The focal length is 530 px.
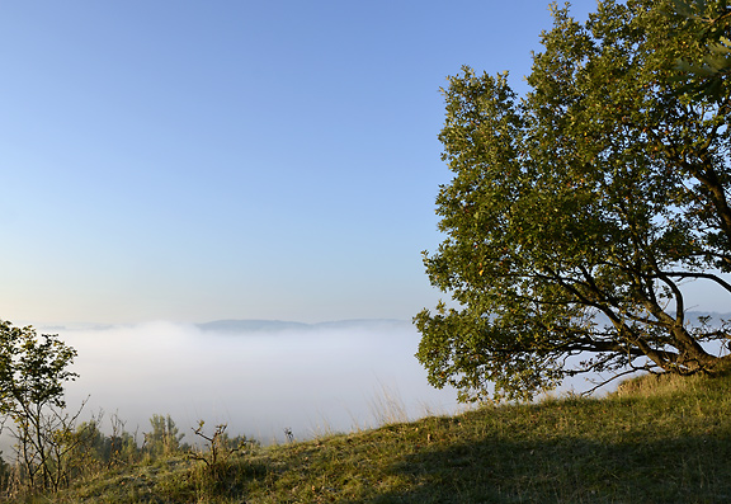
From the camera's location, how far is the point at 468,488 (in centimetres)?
911

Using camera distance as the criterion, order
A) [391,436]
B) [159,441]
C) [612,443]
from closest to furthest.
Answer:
[612,443] < [391,436] < [159,441]

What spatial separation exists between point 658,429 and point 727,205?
775 centimetres

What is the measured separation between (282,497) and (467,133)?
451 inches

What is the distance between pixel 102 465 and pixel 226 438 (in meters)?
4.56

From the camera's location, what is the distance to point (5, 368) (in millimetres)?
14799

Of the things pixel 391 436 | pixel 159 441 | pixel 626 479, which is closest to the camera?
pixel 626 479

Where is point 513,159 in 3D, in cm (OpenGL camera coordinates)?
(404, 253, -1464)

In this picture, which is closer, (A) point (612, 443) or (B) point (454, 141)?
(A) point (612, 443)

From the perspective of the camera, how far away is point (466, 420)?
13.1 meters

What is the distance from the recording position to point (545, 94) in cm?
1662

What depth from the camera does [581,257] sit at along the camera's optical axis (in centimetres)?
1327

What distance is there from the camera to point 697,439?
10331 millimetres

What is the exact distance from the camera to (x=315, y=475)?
33.9ft

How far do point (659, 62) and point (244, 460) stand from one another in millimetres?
13282

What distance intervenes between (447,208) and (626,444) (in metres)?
7.45

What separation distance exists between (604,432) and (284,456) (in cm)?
690

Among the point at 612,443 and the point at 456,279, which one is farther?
the point at 456,279

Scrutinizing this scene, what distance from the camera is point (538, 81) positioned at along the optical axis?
658 inches

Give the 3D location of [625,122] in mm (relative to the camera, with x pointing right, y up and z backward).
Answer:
(6786, 3386, -14090)

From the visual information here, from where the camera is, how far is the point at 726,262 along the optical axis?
615 inches

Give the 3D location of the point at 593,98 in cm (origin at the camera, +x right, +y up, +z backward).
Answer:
(597, 402, -1409)
